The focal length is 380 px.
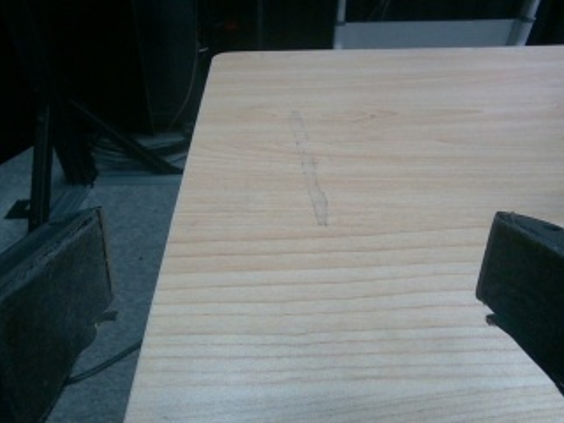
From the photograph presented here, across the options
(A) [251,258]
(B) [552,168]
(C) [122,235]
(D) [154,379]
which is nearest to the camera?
(D) [154,379]

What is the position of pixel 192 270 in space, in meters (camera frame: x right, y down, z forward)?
(-0.042, 0.027, 0.176)

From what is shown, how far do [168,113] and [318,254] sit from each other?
1.04 meters

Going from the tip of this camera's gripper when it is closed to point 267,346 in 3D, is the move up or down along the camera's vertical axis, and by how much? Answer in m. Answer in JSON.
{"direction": "down", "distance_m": 0.043}

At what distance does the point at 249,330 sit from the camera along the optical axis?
0.15 meters

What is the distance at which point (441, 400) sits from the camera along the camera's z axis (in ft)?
0.42

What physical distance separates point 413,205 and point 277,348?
0.390 ft

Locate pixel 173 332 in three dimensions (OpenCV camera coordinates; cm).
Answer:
(-4.3, 4.8, 14.9)

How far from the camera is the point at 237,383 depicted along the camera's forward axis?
0.430 feet

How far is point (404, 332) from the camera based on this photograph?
151mm

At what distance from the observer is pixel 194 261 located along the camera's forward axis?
7.09 inches

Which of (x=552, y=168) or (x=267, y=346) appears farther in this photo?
(x=552, y=168)

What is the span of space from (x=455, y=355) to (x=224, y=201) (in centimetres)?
13.4

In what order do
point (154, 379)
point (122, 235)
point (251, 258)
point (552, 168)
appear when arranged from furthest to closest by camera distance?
point (122, 235) → point (552, 168) → point (251, 258) → point (154, 379)

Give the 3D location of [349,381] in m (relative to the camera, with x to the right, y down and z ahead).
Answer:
(0.023, 0.059, 0.133)

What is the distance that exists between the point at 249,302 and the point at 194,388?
42 mm

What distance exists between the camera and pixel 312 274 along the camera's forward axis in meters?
0.17

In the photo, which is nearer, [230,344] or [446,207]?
[230,344]

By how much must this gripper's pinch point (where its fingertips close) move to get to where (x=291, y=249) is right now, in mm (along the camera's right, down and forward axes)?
(2, 11, 74)

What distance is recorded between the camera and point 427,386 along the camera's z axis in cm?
13.3

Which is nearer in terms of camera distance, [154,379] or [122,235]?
[154,379]

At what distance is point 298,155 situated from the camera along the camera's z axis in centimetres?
25.5

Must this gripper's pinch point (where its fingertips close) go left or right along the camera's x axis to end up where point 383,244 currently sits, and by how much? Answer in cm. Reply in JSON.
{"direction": "right", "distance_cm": 4.7}

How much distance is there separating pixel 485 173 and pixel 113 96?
1.05 metres

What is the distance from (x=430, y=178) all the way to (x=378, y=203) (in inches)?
1.80

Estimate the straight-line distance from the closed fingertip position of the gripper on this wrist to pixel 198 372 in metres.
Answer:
0.06

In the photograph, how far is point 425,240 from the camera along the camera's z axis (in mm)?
196
